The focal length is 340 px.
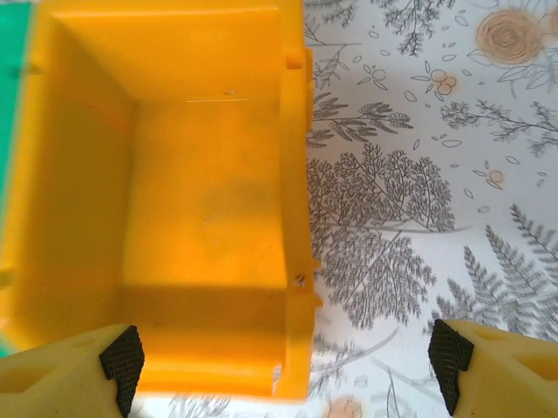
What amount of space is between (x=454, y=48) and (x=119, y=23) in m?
0.196

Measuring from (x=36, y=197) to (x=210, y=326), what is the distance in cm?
10.9

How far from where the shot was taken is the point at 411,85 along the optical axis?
0.214 meters

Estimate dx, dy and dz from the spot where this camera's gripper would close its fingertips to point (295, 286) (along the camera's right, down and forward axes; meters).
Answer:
(0.004, -0.007, 0.032)

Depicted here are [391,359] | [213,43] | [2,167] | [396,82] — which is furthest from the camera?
[396,82]

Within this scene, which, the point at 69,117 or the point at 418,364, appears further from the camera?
the point at 418,364

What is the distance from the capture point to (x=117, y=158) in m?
0.198

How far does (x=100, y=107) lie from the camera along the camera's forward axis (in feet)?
0.592

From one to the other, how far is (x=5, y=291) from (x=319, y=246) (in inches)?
5.77

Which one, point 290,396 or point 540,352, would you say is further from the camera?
point 290,396

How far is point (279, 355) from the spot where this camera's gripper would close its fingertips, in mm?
71

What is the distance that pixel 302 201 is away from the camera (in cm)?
12.9

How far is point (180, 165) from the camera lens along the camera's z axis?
213 mm

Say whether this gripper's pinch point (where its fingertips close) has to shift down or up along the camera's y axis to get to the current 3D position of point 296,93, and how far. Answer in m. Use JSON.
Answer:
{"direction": "up", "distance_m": 0.082}

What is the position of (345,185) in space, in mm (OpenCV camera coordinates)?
(39, -14, 206)

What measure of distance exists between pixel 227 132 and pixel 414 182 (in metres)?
0.119

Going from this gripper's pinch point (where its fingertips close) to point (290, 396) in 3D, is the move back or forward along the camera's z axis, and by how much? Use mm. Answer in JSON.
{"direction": "forward", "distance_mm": 61}

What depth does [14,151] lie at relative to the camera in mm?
138

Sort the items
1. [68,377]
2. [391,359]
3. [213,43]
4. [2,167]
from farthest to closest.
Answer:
[391,359]
[213,43]
[2,167]
[68,377]

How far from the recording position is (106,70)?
0.602 ft

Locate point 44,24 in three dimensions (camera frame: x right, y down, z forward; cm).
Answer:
(-10.4, -8.0, 14.7)

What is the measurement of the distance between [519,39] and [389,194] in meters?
0.132

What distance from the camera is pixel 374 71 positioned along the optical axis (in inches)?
8.56

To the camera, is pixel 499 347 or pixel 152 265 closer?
pixel 499 347

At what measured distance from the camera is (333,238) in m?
0.201

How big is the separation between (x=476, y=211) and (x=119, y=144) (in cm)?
21.3

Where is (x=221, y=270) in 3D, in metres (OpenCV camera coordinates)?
(-0.036, 0.036, 0.200)
